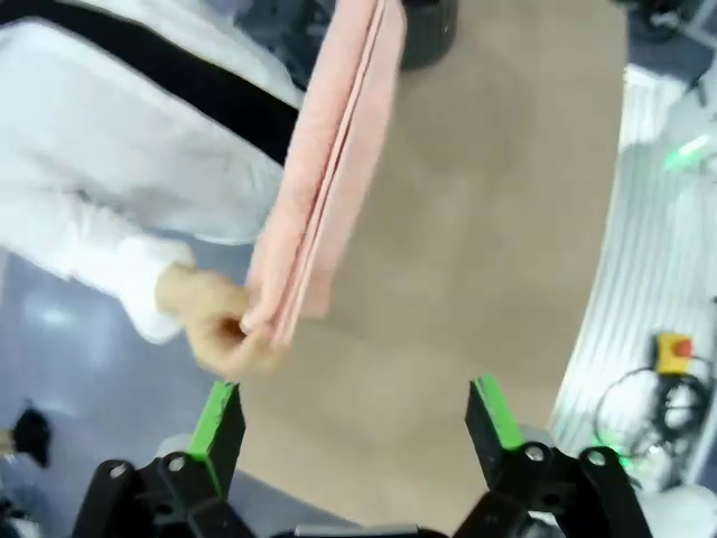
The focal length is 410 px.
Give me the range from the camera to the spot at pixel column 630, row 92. approximately 28.9 inches
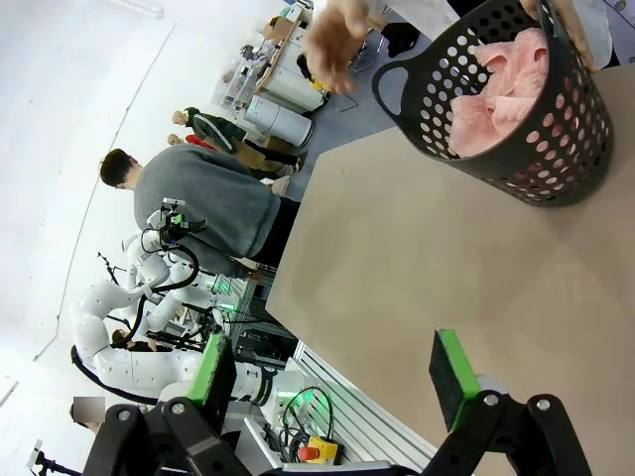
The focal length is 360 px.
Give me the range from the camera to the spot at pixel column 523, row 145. approximately 11.1 inches
